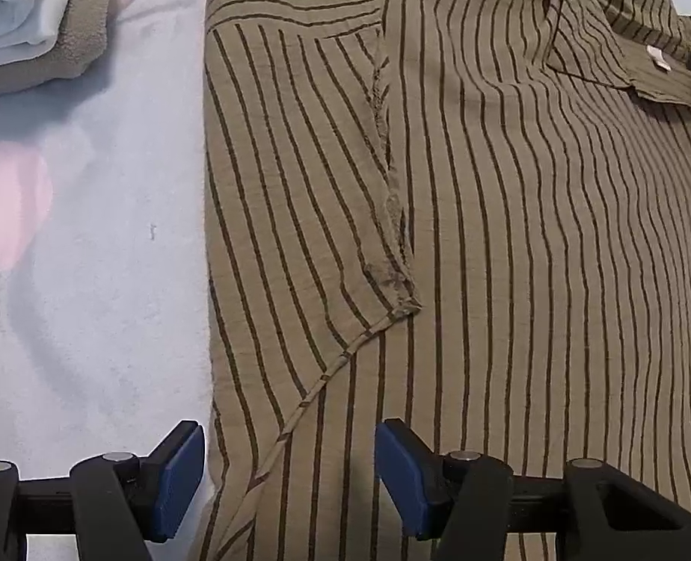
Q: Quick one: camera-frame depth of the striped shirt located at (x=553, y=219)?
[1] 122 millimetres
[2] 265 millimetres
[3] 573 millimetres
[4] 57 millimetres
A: [2]
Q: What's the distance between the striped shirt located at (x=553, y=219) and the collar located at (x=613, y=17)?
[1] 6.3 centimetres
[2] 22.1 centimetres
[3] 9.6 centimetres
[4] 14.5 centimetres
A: [2]
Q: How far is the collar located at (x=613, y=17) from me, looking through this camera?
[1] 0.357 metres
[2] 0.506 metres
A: [1]
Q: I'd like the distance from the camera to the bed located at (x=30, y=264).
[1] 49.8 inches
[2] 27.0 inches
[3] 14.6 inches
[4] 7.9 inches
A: [4]
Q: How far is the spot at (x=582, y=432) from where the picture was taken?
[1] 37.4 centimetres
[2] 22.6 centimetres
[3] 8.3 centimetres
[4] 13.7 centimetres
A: [2]
